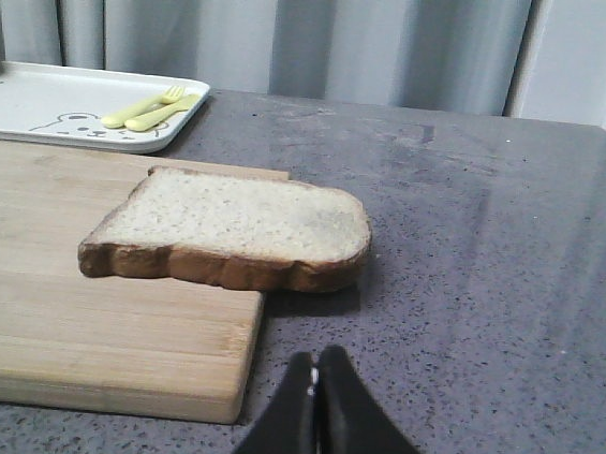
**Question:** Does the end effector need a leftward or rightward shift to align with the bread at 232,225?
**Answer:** left

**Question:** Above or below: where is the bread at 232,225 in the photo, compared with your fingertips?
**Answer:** above

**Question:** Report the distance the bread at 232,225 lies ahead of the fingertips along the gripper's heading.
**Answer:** 16.8 centimetres

